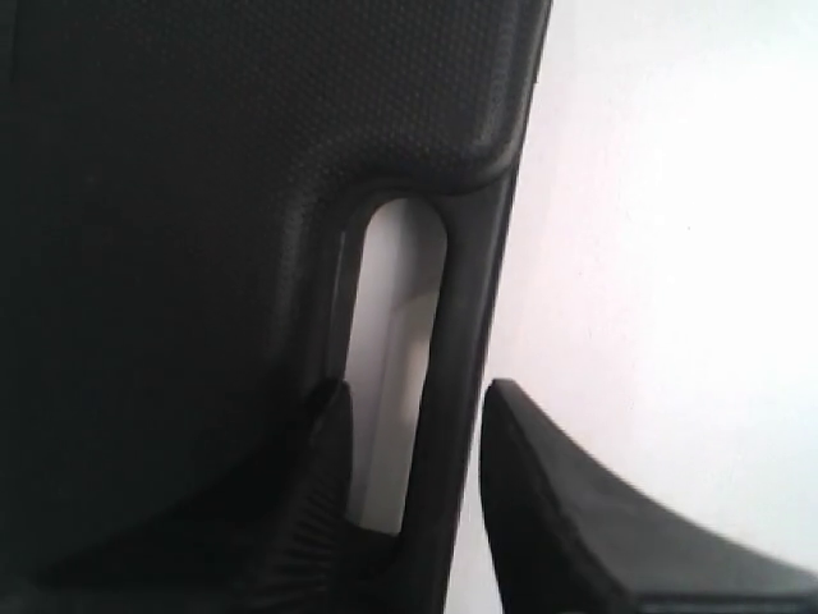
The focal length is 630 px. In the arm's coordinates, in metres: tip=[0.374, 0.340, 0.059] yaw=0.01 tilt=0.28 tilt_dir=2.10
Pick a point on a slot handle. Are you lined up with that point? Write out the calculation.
Slot handle: pixel (399, 358)
Going straight down, the gripper lands at: (430, 406)
Offset right in the picture ≈ -0.013 m
Offset up in the picture ≈ 0.002 m
Picture right, in the arm's axes = (cos(yaw), sin(yaw)) = (cos(0.01), sin(0.01)) = (1.000, 0.010)
Picture up, in the arm's axes = (-sin(yaw), cos(yaw)) = (-0.010, 1.000)
Move = offset right · picture right + offset up · picture up = -0.013 · (1.000, 0.010) + 0.002 · (-0.010, 1.000) = (-0.013, 0.002) m
Target = tip + move = (0.374, 0.340) + (-0.013, 0.002) = (0.361, 0.342) m
Distance to move = √((-0.013)² + 0.002²) = 0.013 m
Lined up (within 0.02 m)? 0.013 < 0.02, so yes
